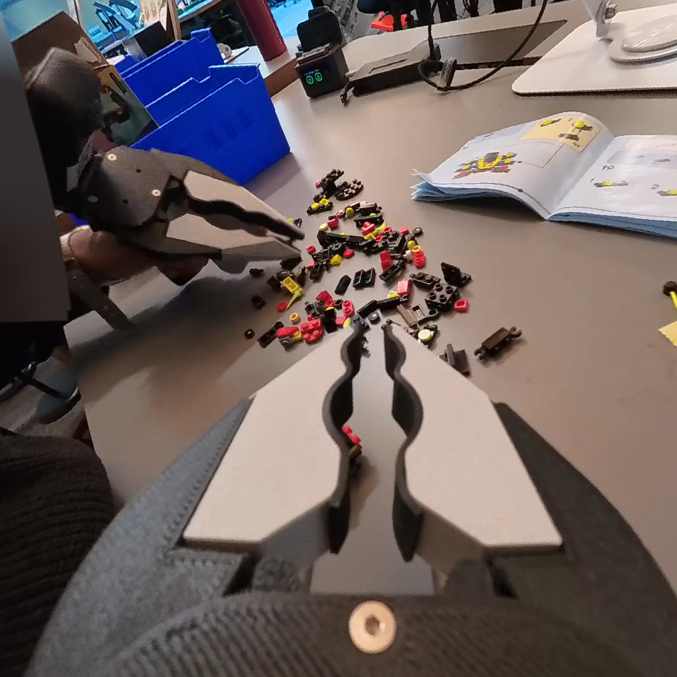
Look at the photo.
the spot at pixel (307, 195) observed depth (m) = 0.454
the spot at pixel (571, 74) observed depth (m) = 0.375
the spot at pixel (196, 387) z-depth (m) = 0.309
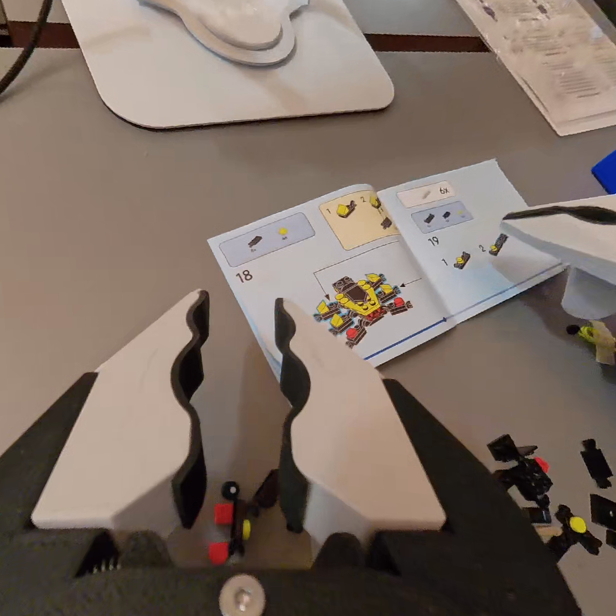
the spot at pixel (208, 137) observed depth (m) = 0.242
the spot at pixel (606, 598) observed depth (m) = 0.223
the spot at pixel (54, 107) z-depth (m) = 0.205
